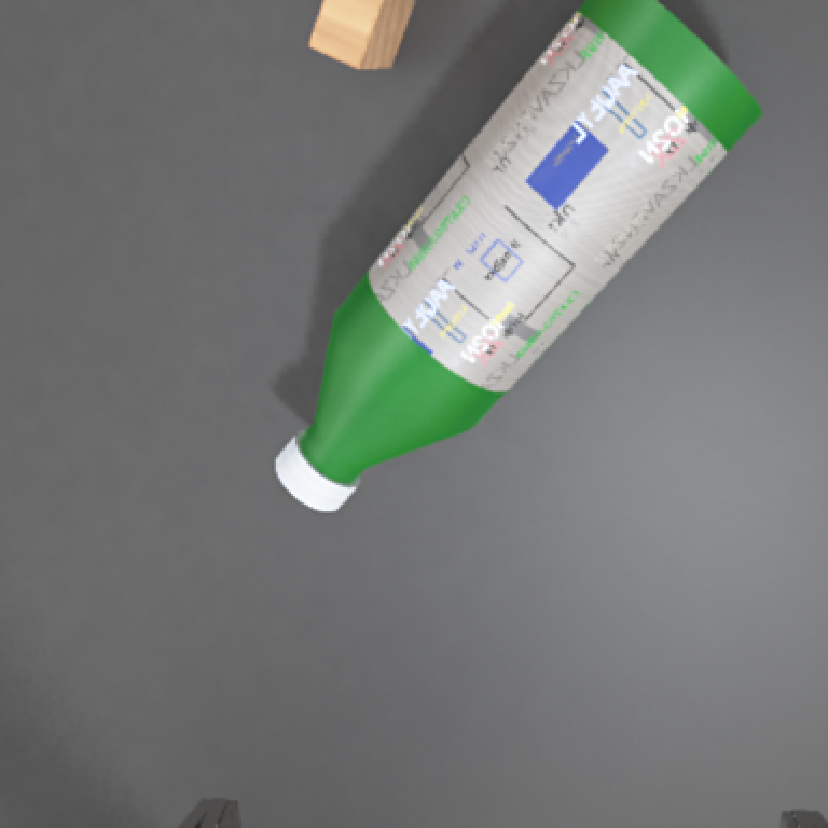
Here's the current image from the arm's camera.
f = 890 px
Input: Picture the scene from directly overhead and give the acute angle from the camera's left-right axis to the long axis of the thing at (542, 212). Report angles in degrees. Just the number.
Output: 52
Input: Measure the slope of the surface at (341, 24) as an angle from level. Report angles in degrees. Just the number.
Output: 0
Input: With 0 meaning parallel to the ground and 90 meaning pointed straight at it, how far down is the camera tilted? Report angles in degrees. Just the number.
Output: 67
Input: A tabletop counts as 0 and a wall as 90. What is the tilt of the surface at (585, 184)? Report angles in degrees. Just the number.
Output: 2
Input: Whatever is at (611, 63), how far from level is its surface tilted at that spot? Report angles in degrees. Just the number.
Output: 29
